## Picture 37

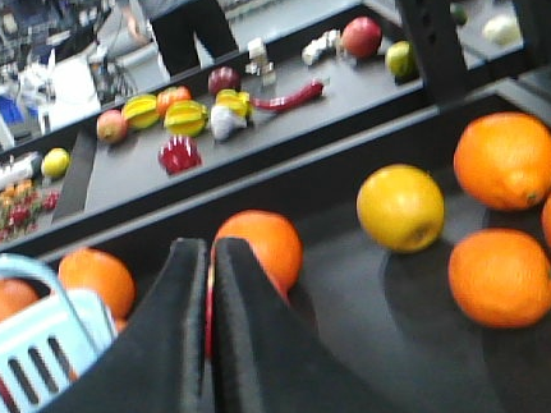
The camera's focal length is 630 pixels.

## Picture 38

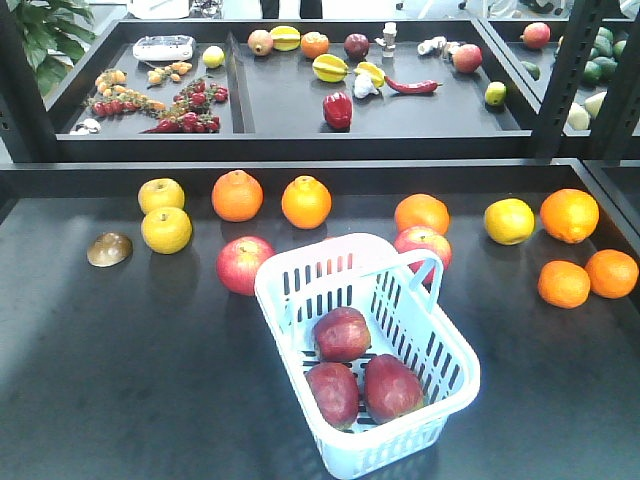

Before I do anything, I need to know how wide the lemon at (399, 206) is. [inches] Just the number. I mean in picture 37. 3.4
